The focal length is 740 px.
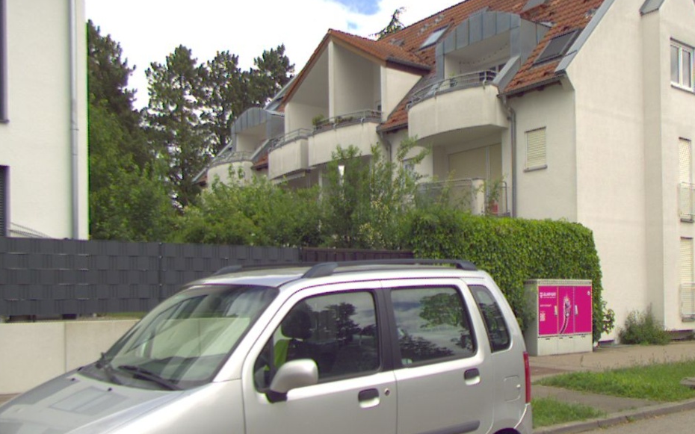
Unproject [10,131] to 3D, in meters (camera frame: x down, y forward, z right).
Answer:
(-1.19, 11.22, -4.92)

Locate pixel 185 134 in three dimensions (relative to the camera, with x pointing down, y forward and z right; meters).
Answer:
(-5.41, 52.28, -11.08)

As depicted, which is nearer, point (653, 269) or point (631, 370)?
point (631, 370)

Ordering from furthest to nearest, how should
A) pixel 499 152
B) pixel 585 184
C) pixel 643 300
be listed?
pixel 499 152 > pixel 643 300 > pixel 585 184

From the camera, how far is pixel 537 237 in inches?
641

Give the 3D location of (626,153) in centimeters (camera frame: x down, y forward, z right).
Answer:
(-160, 1955, 738)

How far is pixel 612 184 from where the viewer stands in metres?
19.1

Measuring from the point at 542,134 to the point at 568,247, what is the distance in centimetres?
363

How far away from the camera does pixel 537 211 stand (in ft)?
63.1

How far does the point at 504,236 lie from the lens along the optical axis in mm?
15159

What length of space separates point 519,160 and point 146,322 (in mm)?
16491

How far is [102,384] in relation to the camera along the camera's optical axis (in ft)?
12.3

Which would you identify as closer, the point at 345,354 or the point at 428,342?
the point at 345,354

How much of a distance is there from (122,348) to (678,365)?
34.4 ft

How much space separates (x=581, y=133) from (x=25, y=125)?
12.7 m

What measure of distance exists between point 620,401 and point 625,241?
438 inches

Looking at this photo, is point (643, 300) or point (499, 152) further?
point (499, 152)

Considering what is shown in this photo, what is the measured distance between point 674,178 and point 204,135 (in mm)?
38531

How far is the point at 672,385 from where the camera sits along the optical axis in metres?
9.95

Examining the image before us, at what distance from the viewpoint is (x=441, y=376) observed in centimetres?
437

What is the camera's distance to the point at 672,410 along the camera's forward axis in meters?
9.02

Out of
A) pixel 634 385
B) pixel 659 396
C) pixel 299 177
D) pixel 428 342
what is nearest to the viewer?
pixel 428 342

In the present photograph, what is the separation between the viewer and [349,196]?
1617cm
